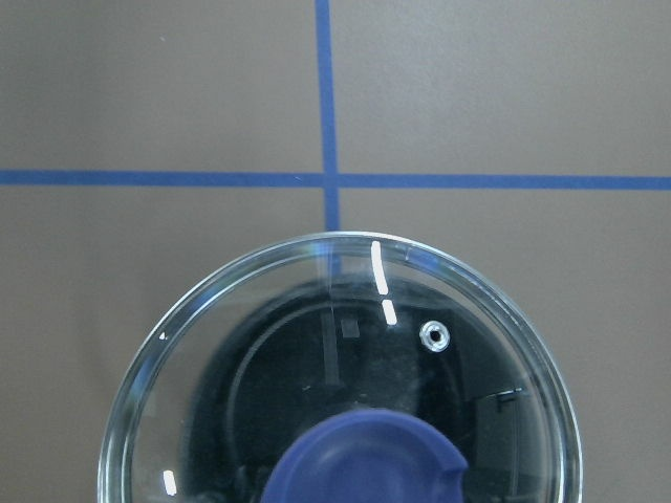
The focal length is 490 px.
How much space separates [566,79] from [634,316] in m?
0.178

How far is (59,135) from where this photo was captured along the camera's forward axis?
1.034 ft

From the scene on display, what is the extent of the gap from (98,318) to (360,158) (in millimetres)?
199

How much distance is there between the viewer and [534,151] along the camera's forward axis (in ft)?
1.138

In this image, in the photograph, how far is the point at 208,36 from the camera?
33.2 centimetres

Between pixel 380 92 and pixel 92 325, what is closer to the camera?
pixel 92 325

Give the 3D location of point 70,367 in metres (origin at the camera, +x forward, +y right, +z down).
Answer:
(0.300, -0.163, 0.070)

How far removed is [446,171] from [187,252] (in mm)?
183

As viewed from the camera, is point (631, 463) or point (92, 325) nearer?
point (92, 325)

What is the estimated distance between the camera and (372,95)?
33.9cm

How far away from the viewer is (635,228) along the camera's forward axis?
34.8 centimetres

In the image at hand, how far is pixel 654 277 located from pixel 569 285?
0.065m

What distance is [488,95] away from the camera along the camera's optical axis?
1.141ft

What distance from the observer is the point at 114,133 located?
31.9 centimetres

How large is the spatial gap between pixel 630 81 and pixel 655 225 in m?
0.110

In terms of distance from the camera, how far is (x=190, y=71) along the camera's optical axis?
0.328 m

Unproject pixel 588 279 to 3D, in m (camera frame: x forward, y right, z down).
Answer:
(0.341, 0.177, 0.018)

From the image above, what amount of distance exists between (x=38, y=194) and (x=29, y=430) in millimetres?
146

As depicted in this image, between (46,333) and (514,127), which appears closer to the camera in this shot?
(46,333)

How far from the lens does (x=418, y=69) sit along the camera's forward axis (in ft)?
1.131

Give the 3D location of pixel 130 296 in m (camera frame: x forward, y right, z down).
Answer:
(0.308, -0.130, 0.027)
